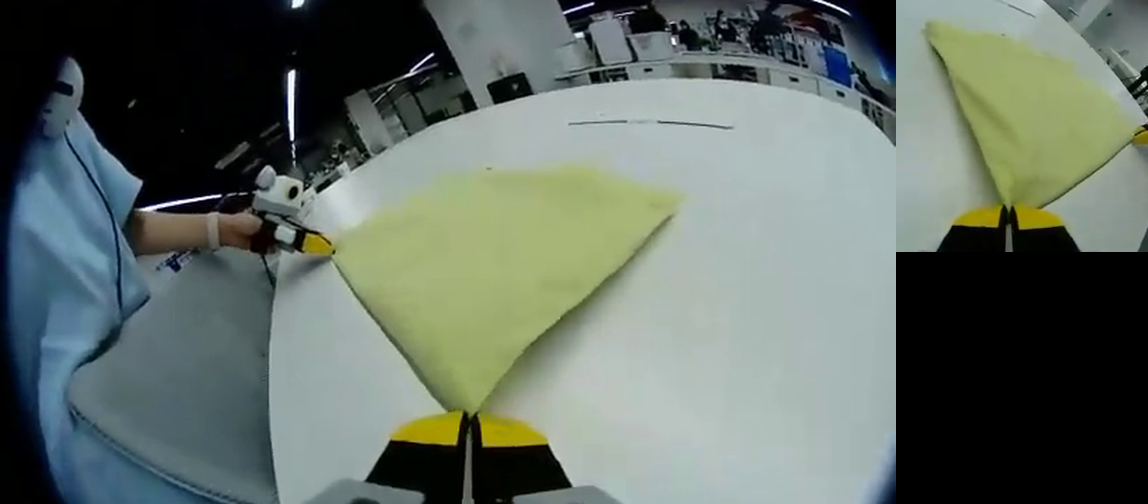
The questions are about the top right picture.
Which is farther from the spot the photo was taken from, pixel (1020, 51) or the pale yellow garment at (1026, 115)? pixel (1020, 51)
Which is farther from the spot the photo was taken from, pixel (1099, 91) or pixel (1050, 181)? pixel (1099, 91)
Which is farther from the spot the photo was taken from, pixel (974, 109) or pixel (1008, 193)? pixel (974, 109)
Which is farther from the spot the photo was taken from, pixel (1085, 206) or pixel (945, 97)? pixel (1085, 206)
How far off is the pale yellow garment at (1026, 115) from pixel (1050, 181) in cm? No need to be exact. 7 centimeters
